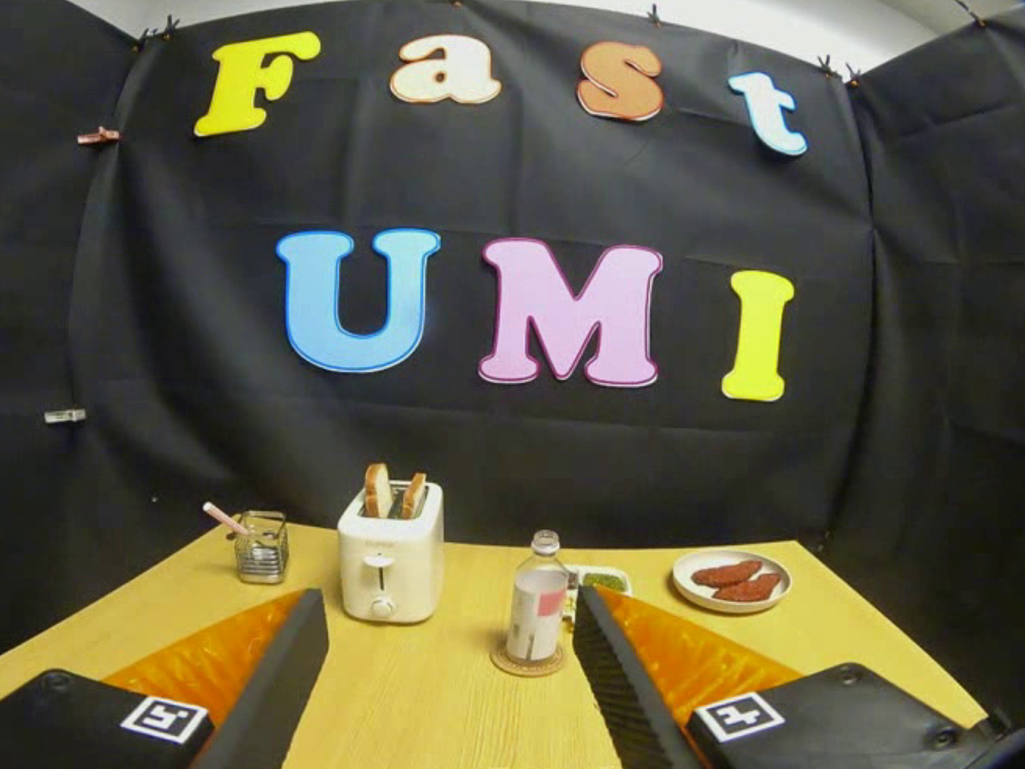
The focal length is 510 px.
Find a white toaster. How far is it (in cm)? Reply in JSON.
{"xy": [389, 547], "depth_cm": 56.6}
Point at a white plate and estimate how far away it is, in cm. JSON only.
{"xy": [708, 558], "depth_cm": 75.9}
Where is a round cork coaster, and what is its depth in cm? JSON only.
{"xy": [507, 665], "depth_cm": 50.9}
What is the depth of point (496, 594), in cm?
68.9
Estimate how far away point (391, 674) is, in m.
0.488
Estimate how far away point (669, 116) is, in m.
0.932
